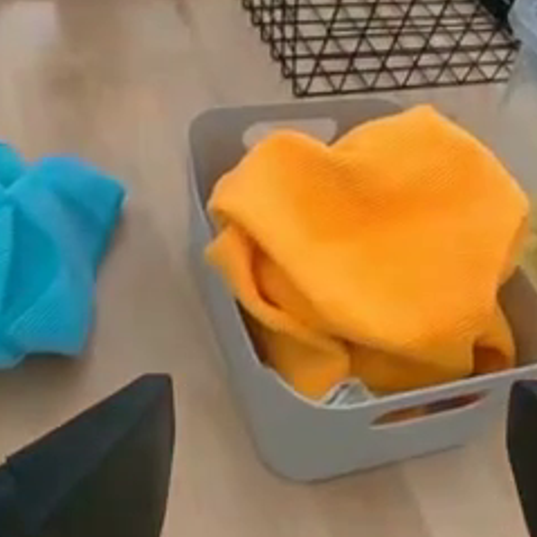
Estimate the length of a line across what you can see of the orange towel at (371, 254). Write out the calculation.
Actual span: about 13.1 cm
Edge pixels: (225, 280), (526, 228)
Span in pixels = sqrt((526 - 225)^2 + (280 - 228)^2) = 305 px
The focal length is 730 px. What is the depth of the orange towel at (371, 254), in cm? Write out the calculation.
Distance = focal length * actual span / span in pixels = 730 * 13.1 / 305 = 31.4 cm
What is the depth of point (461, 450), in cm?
36.8
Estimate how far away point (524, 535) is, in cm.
34.3
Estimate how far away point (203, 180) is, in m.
0.396
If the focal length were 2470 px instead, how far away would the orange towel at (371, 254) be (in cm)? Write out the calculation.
Distance = focal length * actual span / span in pixels = 2470 * 13.1 / 305 = 106.1 cm
